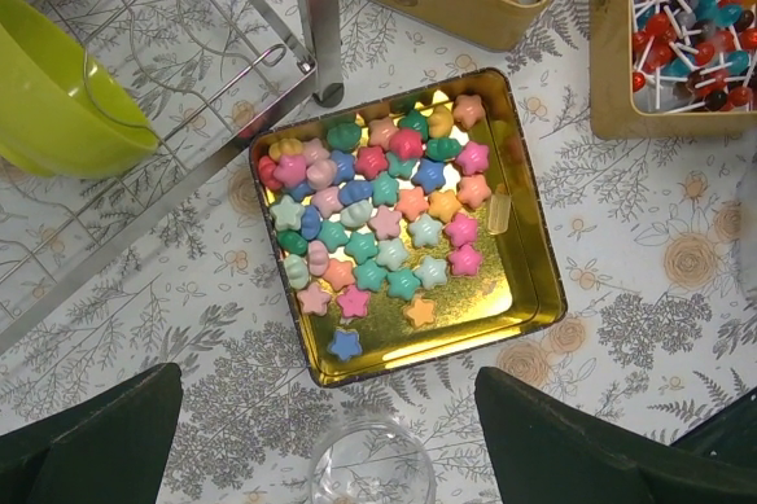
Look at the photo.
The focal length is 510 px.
Query: How far in front of the end effector tip, along its axis, is the gold tin at (x=513, y=298)? A rough figure will do.
Result: About 16 centimetres
Query: Relative to my gripper, is the green bowl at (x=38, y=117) on the left or the right?
Result: Left
Query: Is the green bowl still farther away than 7 centimetres along the line the tool tip is pointing? (yes/no)
Result: Yes
